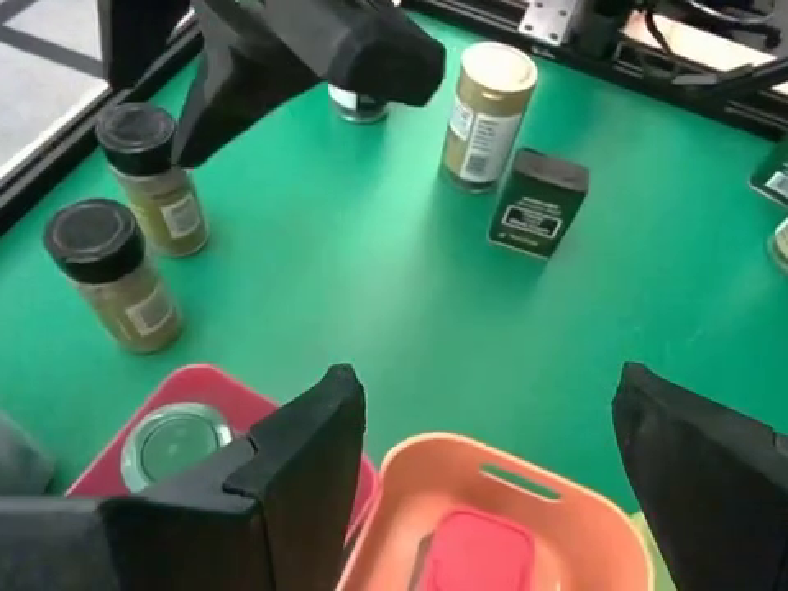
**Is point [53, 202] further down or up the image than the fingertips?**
up

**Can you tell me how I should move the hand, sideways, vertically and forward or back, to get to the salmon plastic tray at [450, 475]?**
left: 0.4 cm; down: 14.2 cm; forward: 15.5 cm

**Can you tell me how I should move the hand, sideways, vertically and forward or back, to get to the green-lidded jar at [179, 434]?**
left: 12.1 cm; down: 7.6 cm; forward: 9.7 cm

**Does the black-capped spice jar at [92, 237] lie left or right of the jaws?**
left

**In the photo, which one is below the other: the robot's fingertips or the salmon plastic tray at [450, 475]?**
the salmon plastic tray at [450, 475]

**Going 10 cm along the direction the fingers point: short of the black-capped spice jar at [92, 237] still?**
yes

